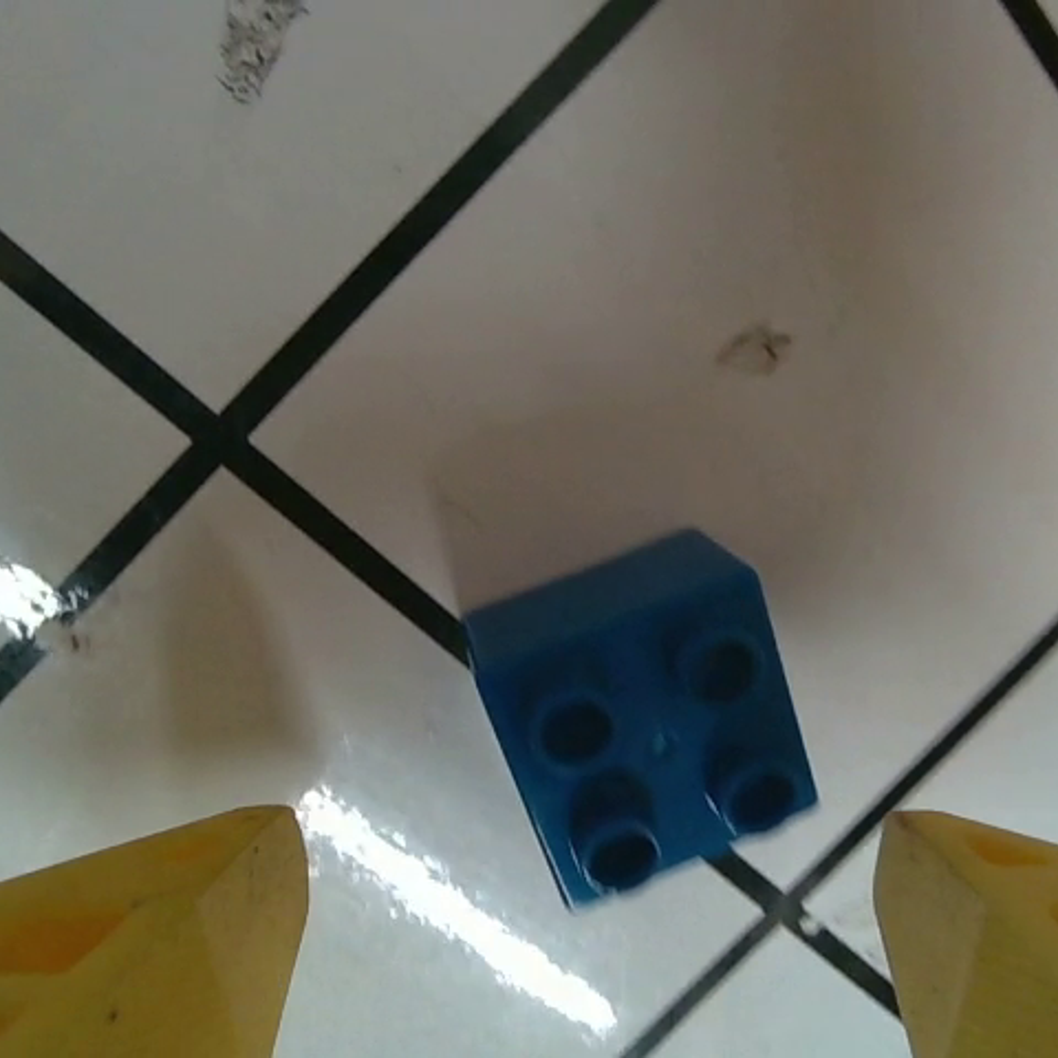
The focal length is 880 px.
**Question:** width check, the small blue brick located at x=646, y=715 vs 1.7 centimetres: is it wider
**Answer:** yes

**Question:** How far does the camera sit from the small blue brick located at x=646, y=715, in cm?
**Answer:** Roughly 9.3 centimetres from the viewpoint.

